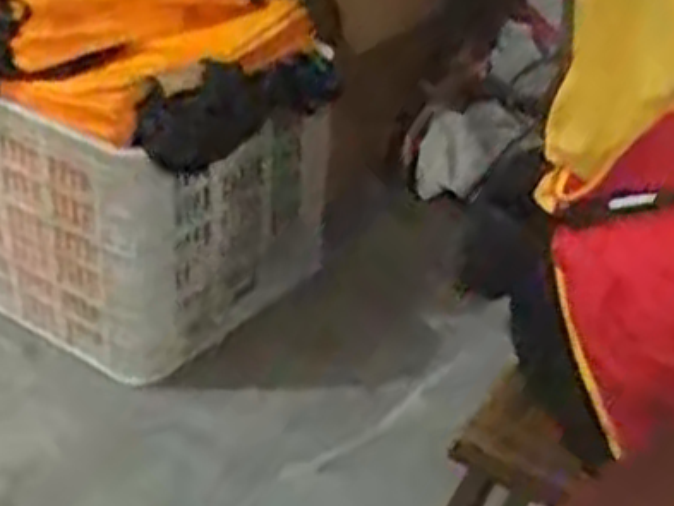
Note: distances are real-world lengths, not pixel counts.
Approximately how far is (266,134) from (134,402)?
0.395 metres

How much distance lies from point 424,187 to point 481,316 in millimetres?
446

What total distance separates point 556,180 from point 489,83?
114.9 centimetres

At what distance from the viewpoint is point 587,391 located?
3.262ft

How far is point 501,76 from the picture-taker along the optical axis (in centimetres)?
215.8

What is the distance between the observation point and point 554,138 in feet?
3.320

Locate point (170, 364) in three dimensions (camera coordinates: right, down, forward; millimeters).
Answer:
(-229, 154, 1722)

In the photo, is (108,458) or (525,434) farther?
(108,458)

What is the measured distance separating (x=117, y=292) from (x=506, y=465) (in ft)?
2.327

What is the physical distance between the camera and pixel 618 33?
0.902 metres

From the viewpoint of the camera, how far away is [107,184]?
1.557 metres

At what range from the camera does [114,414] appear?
5.398 ft

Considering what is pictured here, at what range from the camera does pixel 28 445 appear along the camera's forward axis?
164.1cm

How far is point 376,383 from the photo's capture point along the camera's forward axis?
174.3 centimetres

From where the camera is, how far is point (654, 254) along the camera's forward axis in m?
1.002

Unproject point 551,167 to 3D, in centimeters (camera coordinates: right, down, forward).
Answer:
(17.3, -6.9, 101.0)

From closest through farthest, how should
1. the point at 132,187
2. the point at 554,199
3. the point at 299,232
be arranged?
the point at 554,199 → the point at 132,187 → the point at 299,232

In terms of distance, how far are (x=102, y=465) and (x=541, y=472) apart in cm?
73.1

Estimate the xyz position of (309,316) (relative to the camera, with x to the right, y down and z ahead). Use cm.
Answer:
(-3.9, 9.2, 180.4)

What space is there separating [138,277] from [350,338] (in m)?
0.334

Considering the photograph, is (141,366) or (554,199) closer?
(554,199)

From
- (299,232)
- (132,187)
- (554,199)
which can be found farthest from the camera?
(299,232)

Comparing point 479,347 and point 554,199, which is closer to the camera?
point 554,199
